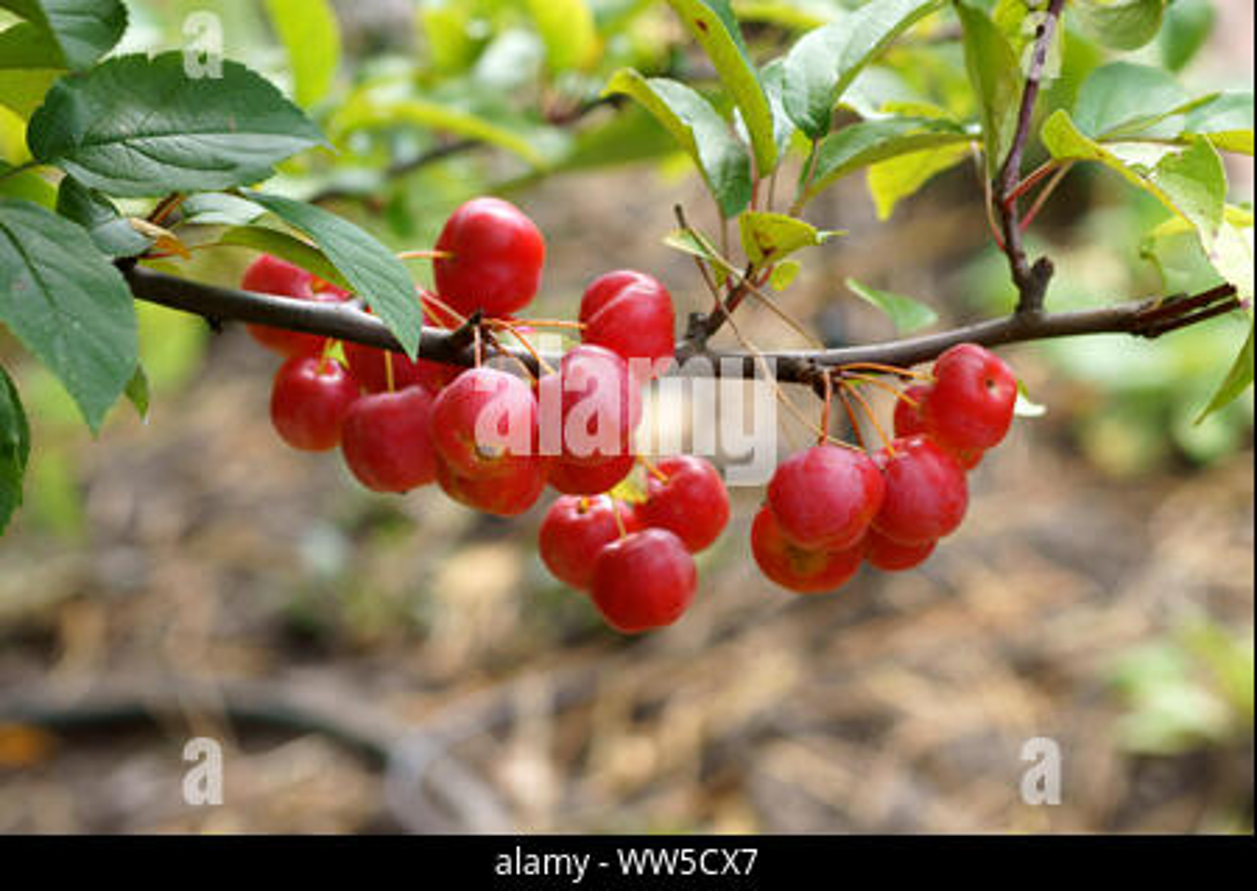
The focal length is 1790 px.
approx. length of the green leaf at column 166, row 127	4.6 cm.
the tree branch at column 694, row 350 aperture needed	0.6 cm.
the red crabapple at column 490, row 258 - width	2.0 cm.
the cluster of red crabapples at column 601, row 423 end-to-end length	13.0 cm.
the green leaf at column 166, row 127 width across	2.3 cm.
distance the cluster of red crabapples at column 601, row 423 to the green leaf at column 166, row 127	8.5 cm.
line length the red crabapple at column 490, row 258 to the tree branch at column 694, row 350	4.1 cm.
